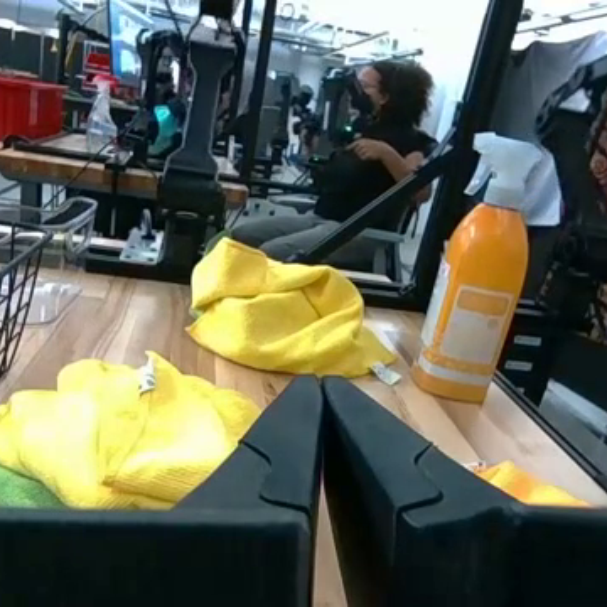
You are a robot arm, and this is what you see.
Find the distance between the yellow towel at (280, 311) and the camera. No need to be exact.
0.56 m

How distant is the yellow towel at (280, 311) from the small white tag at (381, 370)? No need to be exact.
0.13 m

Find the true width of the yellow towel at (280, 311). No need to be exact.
0.12 m

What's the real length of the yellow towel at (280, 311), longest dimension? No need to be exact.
0.21 m

